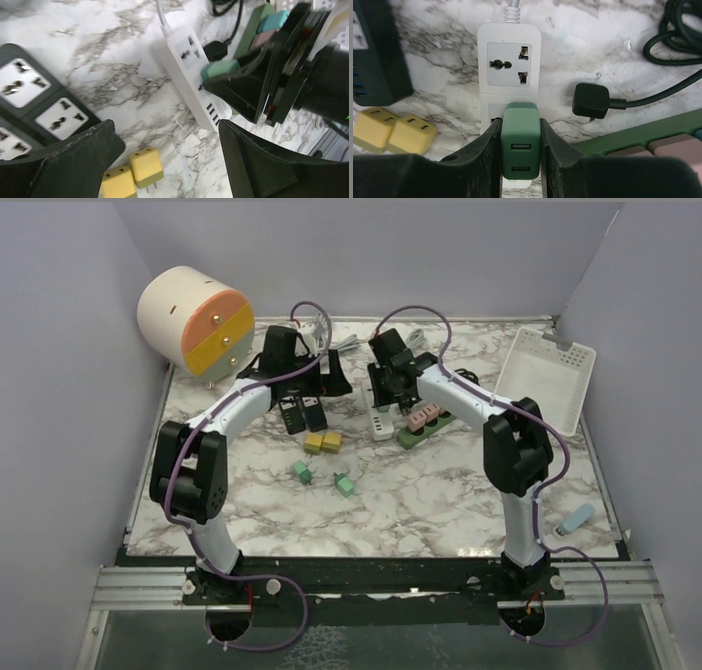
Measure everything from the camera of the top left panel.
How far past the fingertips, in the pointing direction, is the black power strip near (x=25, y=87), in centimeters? 3.6cm along the approach axis.
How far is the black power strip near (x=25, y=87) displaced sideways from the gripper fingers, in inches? That's 5.3in left.
